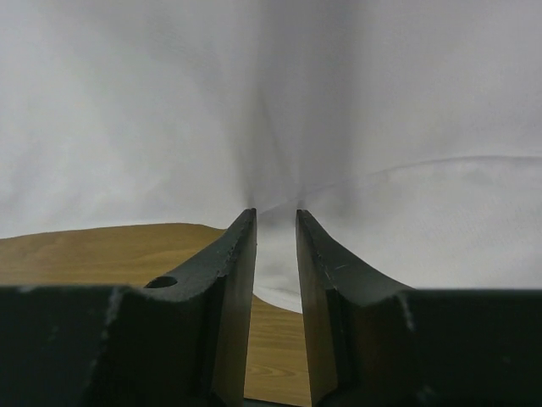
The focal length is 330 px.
Estimate, in the real 3D scene, the distance from the spot at (376, 149) to the spot at (522, 244). [cm]
=> It comes to 9.0 centimetres.
Has the spot at (91, 280) got more than 10 centimetres of space between it and the camera?
=> yes
Compared with the spot at (121, 255), is the spot at (201, 120) closer to the camera?
=> yes
am i right that the spot at (370, 60) is further from camera than the spot at (522, 244)
=> no
How far is the spot at (121, 255) from the spot at (362, 142) in cm?
=> Around 18.4 centimetres, point to point.
Find the depth of the spot at (376, 149). [cm]
=> About 15.7 centimetres from the camera.
Distance of the spot at (362, 142) from the lens in cm?
=> 15.6 centimetres.
